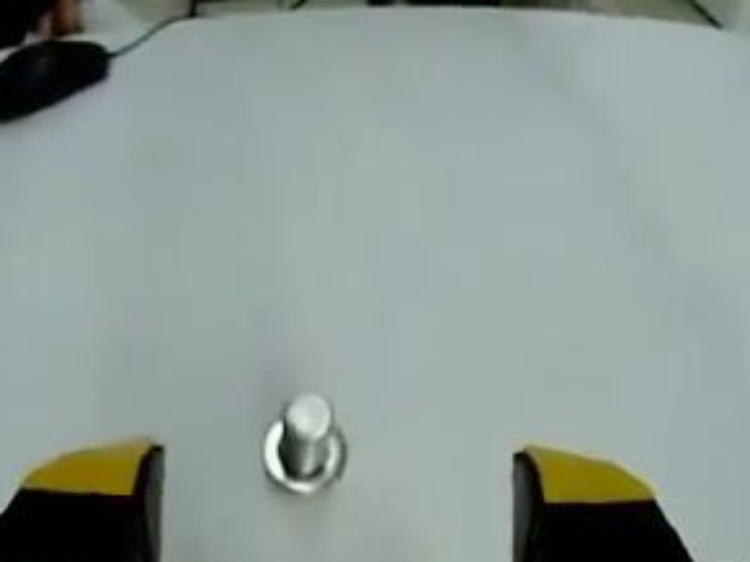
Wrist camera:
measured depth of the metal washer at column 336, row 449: 232 millimetres
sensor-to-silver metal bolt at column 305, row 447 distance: 193 millimetres
